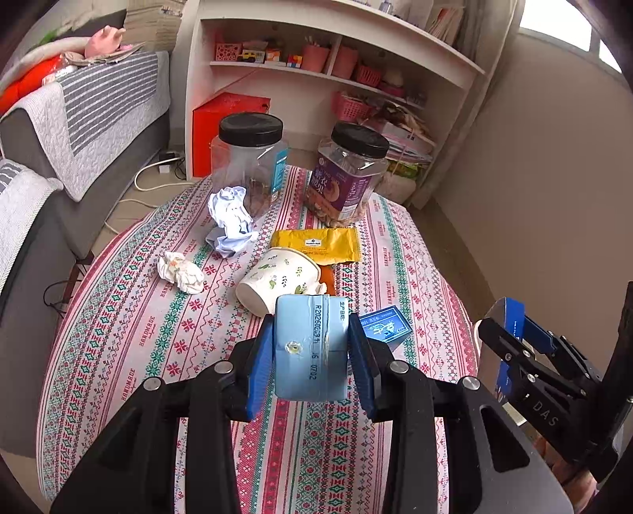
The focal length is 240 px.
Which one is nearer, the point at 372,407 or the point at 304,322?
the point at 372,407

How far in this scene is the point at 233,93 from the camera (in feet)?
2.858

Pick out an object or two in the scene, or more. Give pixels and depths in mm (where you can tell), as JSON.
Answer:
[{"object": "grey sofa", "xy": [40, 223]}, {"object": "pale-blue milk carton", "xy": [311, 348], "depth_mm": 106}, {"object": "beige wall", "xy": [545, 178]}, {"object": "window", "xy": [554, 19]}, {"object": "table", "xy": [131, 316], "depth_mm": 238}]

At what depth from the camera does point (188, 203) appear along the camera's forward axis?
0.396 meters

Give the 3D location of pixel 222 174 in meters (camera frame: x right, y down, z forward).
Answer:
(-0.130, -0.128, 0.325)

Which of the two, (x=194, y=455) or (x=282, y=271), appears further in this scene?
(x=282, y=271)

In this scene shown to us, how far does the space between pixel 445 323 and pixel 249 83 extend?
118.6 centimetres

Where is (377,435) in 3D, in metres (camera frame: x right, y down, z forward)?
(0.076, 0.200, 0.222)

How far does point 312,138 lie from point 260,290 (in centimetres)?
113.9

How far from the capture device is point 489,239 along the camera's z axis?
2.432ft

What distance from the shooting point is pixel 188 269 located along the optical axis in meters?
0.269

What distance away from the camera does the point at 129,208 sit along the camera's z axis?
67.1cm

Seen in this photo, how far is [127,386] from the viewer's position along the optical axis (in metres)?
0.186

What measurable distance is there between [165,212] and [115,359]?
0.895 feet

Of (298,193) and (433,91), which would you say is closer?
(298,193)

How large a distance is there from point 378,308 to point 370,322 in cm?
9.3

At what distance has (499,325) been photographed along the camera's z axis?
0.140 meters

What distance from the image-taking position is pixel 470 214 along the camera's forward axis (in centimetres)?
83.5
